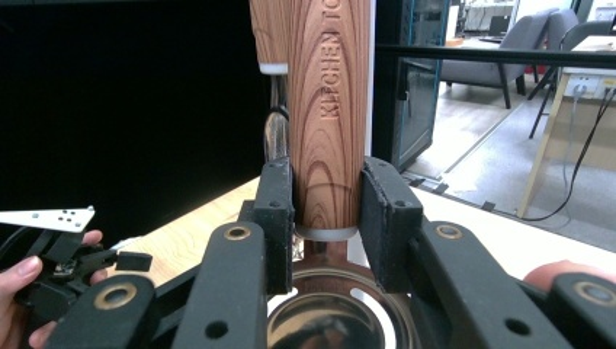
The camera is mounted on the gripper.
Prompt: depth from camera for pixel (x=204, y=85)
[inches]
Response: 46.4

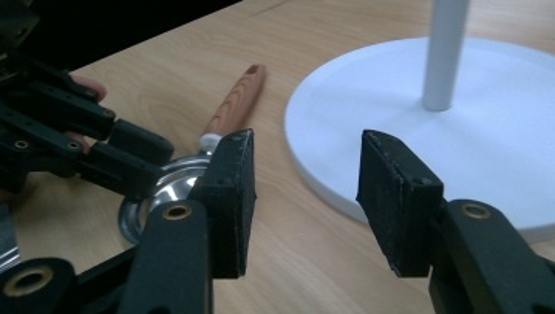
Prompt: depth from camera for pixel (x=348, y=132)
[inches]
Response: 8.6

